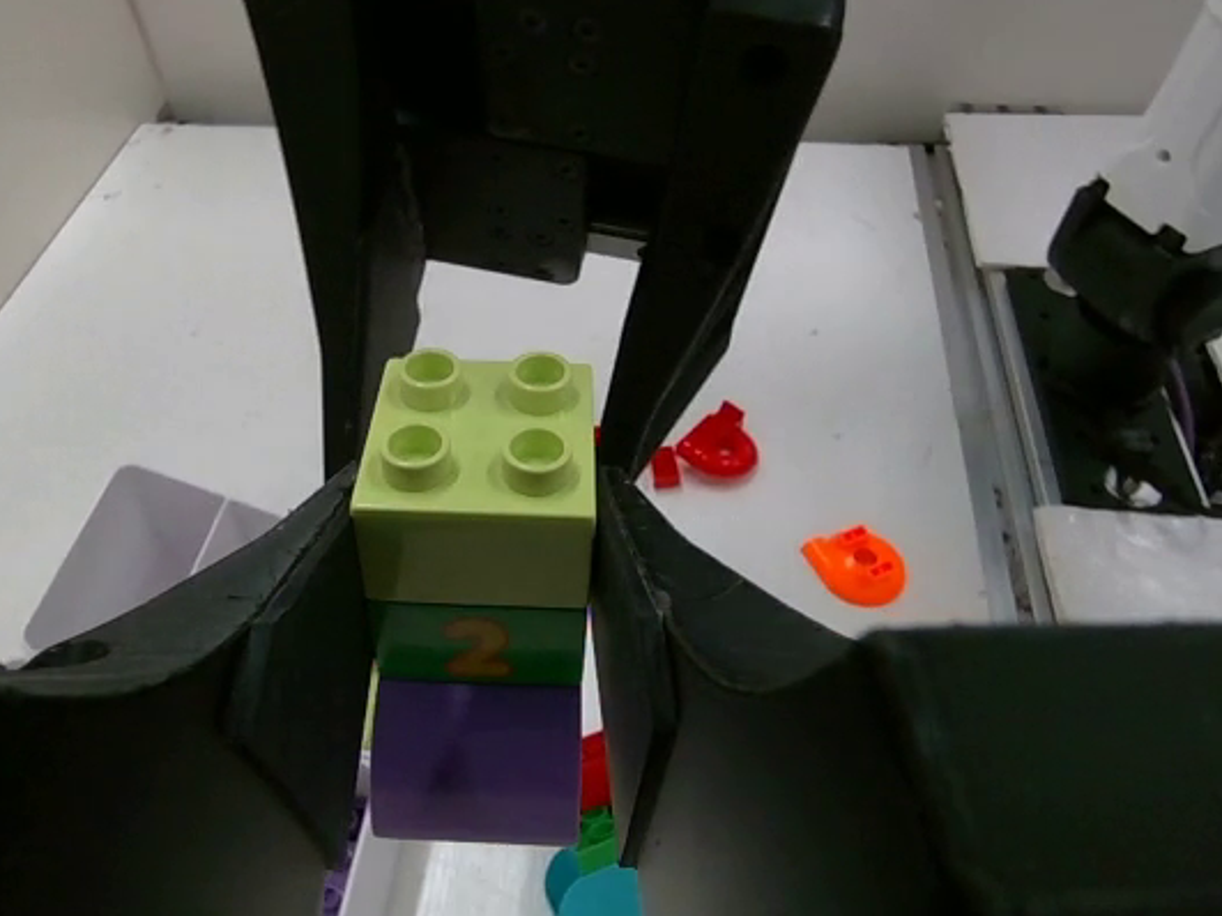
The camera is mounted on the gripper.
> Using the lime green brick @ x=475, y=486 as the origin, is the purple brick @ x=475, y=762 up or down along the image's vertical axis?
down
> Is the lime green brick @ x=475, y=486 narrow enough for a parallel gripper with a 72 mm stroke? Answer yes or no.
yes
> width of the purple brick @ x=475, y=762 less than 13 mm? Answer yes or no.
no
